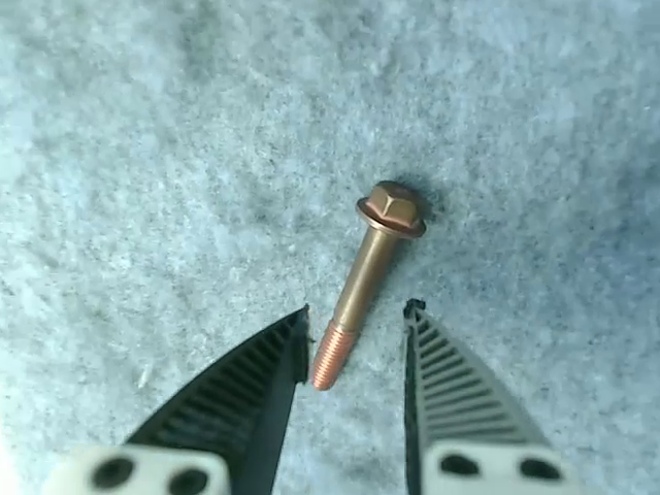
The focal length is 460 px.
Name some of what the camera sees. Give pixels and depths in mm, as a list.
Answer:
- grey carpet (156,155): 141 mm

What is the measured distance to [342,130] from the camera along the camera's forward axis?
0.13 meters

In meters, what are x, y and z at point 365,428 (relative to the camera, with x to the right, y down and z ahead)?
(0.013, 0.067, 0.171)

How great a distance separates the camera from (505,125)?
0.13 meters

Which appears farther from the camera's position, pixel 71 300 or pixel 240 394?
pixel 71 300

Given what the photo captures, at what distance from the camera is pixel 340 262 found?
148mm

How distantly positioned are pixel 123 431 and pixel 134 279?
7.0cm

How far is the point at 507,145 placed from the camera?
5.06 inches

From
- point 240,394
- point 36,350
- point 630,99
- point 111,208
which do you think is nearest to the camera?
point 240,394

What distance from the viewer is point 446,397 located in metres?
0.09

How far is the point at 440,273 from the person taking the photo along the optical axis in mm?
145

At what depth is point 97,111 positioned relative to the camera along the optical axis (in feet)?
0.45

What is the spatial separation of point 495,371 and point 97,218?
0.461 feet

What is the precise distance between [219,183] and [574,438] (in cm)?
14.8

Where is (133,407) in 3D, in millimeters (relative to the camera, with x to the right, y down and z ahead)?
(-76, 62, 181)

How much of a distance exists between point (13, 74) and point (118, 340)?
9.2 cm

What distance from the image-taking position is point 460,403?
8.5 cm

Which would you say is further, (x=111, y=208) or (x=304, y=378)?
(x=111, y=208)
